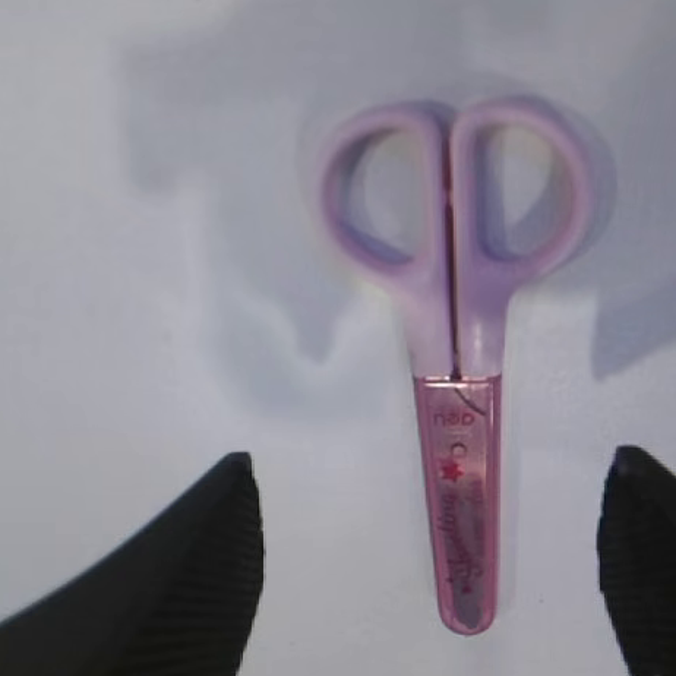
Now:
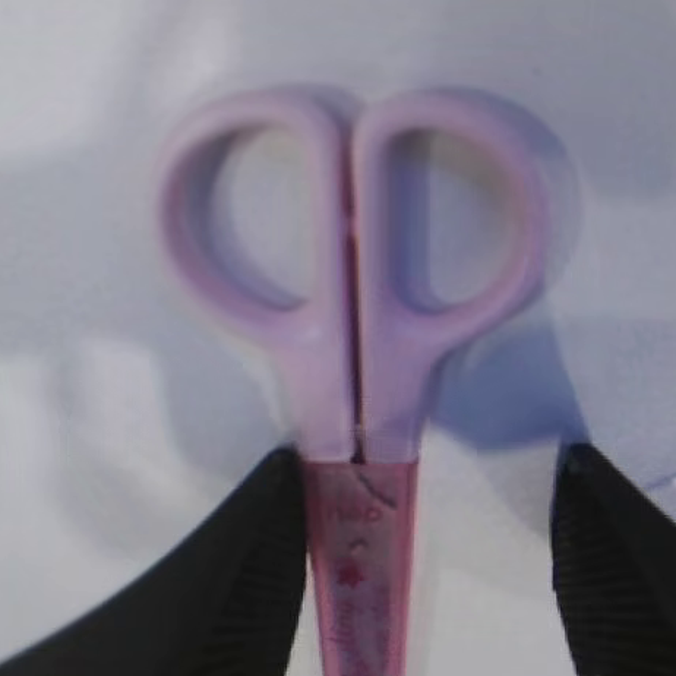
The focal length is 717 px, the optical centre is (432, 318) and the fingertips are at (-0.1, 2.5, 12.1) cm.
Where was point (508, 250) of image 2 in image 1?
[565, 214]
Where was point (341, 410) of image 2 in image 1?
[442, 335]
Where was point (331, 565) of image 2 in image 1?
[437, 463]
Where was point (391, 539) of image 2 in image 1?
[483, 440]
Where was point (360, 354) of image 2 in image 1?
[455, 293]
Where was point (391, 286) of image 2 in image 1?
[477, 241]
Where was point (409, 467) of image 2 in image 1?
[495, 380]
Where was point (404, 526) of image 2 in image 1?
[492, 428]
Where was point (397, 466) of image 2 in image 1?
[485, 379]
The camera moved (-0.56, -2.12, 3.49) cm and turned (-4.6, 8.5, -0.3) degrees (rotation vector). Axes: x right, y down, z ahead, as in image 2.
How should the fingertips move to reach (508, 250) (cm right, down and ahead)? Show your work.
In image 1: (565, 214)
Lens distortion: small
Corrected for the turn = (565, 214) rotated by (4.6, -8.5, 0.3) degrees = (459, 157)
Shift in y = 157 - 250 = -93 px
Pixels from centre = 157 - 318 = -161 px
Depth = (focal length * move down - pixels from centre * move ahead) / shift = (717 * (-2.12) - (-161) * 3.49) / (-93) = (-1520.04 - (-561.89)) / (-93) = -958.15 / (-93) = 10.3 cm
Right of the camera = (x - centre x) * depth / focal length = (508 - 432) * 10.3 / 717 = 1.1 cm
Down from the camera = (y - centre y) * depth / focal length = (250 - 318) * 10.3 / 717 = -1.0 cm
From the fingertips = (right, down, depth) - fingertips = (1.1, -1.0, 10.3) - (-0.1, 2.5, 12.1) = (1.2, -3.5, -1.8) cm
Is that point where the fingertips would close? no
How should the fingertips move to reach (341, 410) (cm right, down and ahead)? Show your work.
In image 1: (442, 335)
Lens distortion: small
Corrected for the turn = (442, 335) rotated by (4.6, -8.5, 0.3) degrees = (335, 277)
Shift in y = 277 - 410 = -133 px
Pixels from centre = 277 - 318 = -41 px
Depth = (focal length * move down - pixels from centre * move ahead) / shift = (717 * (-2.12) - (-41) * 3.49) / (-133) = (-1520.04 - (-143.09)) / (-133) = -1376.95 / (-133) = 10.4 cm
Right of the camera = (x - centre x) * depth / focal length = (341 - 432) * 10.4 / 717 = -1.3 cm
Down from the camera = (y - centre y) * depth / focal length = (410 - 318) * 10.4 / 717 = 1.3 cm
From the fingertips = (right, down, depth) - fingertips = (-1.3, 1.3, 10.4) - (-0.1, 2.5, 12.1) = (-1.2, -1.2, -1.7) cm
Is that point where the fingertips would close? no
